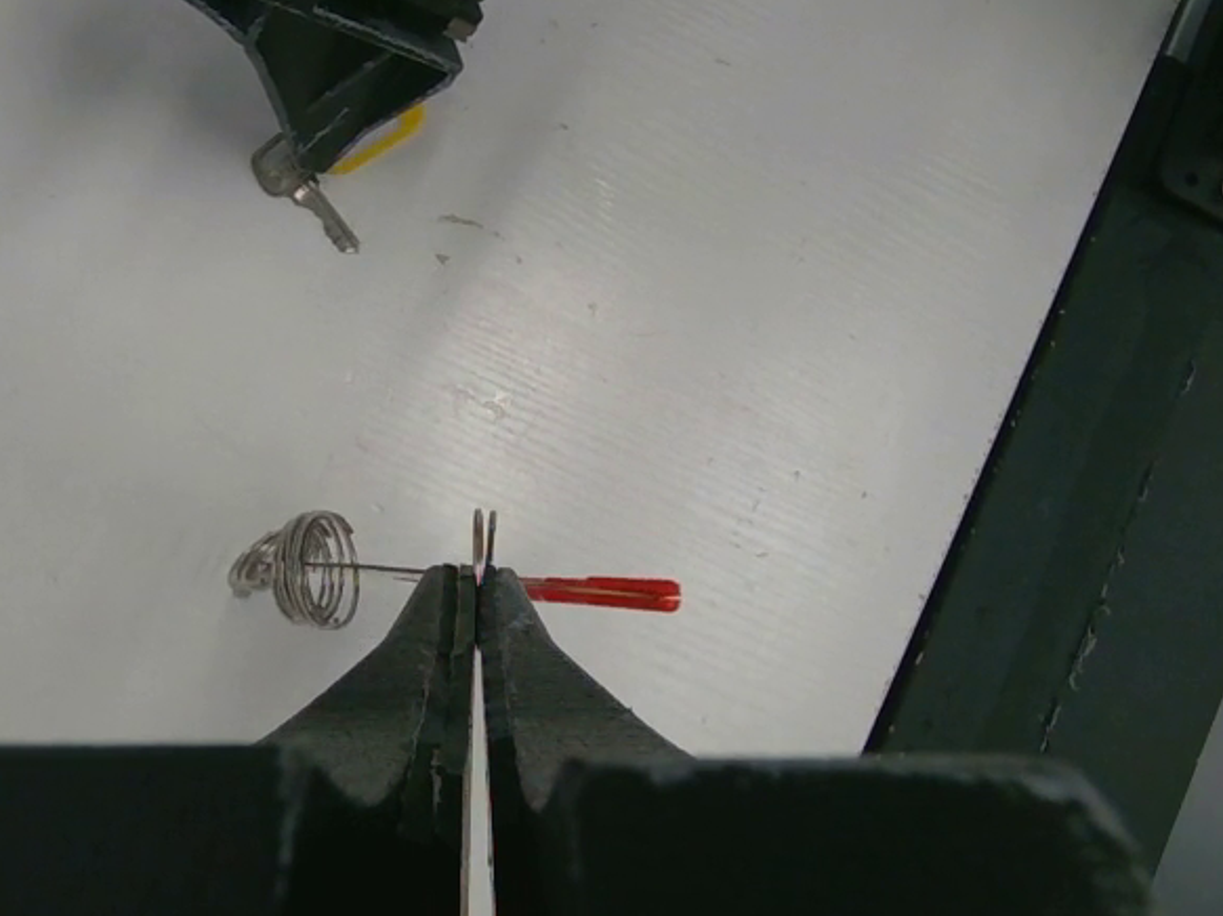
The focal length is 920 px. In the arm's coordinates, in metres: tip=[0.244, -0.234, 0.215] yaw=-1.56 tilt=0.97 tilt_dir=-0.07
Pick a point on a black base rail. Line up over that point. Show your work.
Black base rail: pixel (1100, 492)
Going straight down, the gripper lands at: (429, 573)
Gap right in the picture ≈ 0.277 m
Gap up in the picture ≈ 0.033 m
Picture right, in the arm's axes = (cos(yaw), sin(yaw)) = (cos(-1.56), sin(-1.56)) = (0.011, -1.000)
Picture up, in the arm's axes = (-sin(yaw), cos(yaw)) = (1.000, 0.011)
Move = gap right × picture right + gap up × picture up = 0.277 × (0.011, -1.000) + 0.033 × (1.000, 0.011) = (0.036, -0.277) m
Goal = tip + move = (0.244, -0.234) + (0.036, -0.277) = (0.280, -0.511) m
Distance to move = √(0.036² + (-0.277)²) = 0.279 m
Lined up to begin with (within 0.02 m)? 0.279 ≥ 0.02, so no
